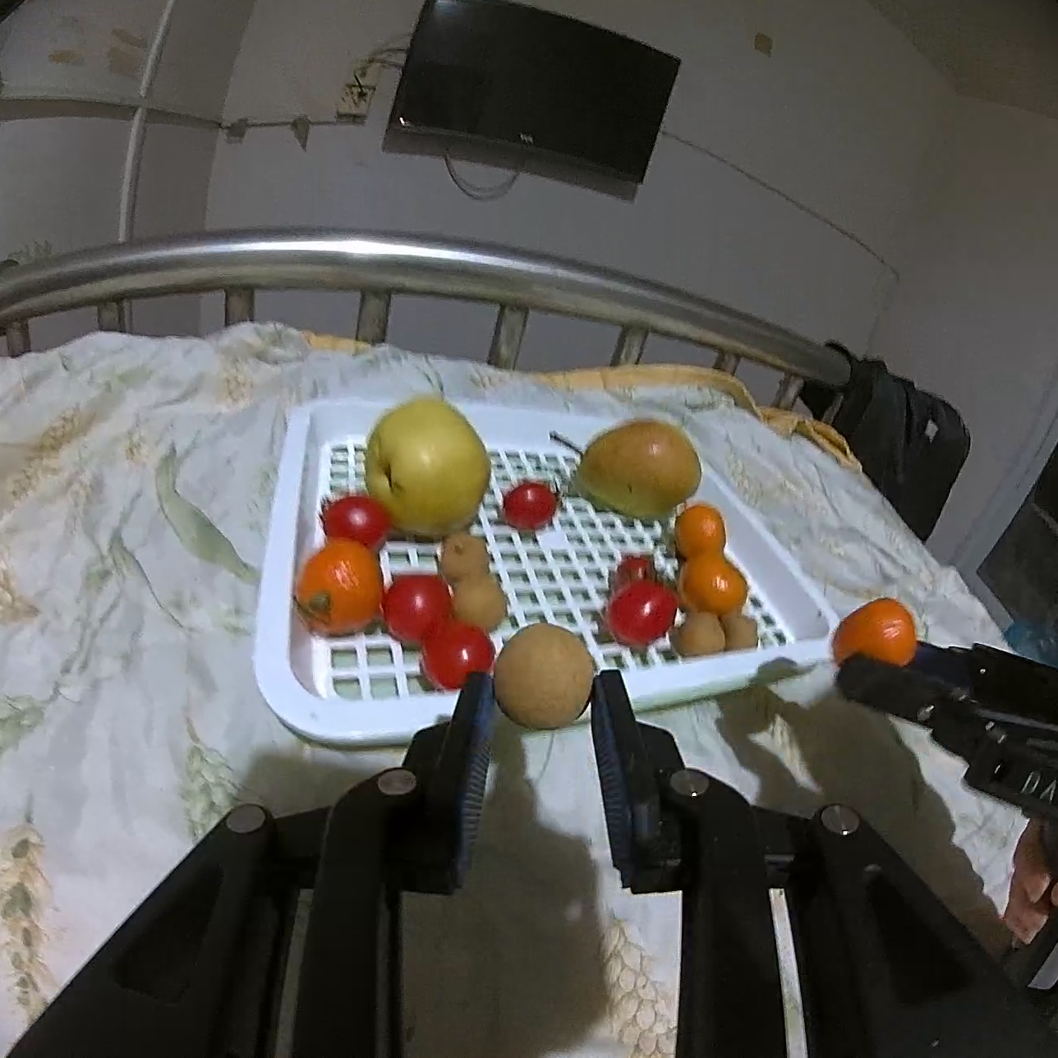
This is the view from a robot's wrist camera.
To photograph it on a seamless paper sweep, which of the pear or the small round brown fruit seen at <545, 677> would need the longer sheet? Return JSON.
=> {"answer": "the pear"}
If you resized a life-size image of the yellow apple to match the actual dimensions of the small round brown fruit seen at <545, 677>, would you be shrinking it? Return JSON.
=> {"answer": "yes"}
When rendering a z-buffer whose values increase with distance from the camera, which has the smaller value, the pear or the small round brown fruit seen at <545, 677>? Return JSON.
=> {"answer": "the small round brown fruit"}
Were the pear and the yellow apple swapped, would the camera then see the pear to the right or left of the yellow apple? Return JSON.
=> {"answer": "left"}
To correct an aim that landed on the yellow apple when the pear was the target, which way in the image should it move, right or left? Return JSON.
=> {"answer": "right"}
If a depth map placed the small round brown fruit seen at <545, 677> at the distance where the yellow apple really is, would the mapped distance for the small round brown fruit seen at <545, 677> be too high or too low? Return JSON.
=> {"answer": "too high"}
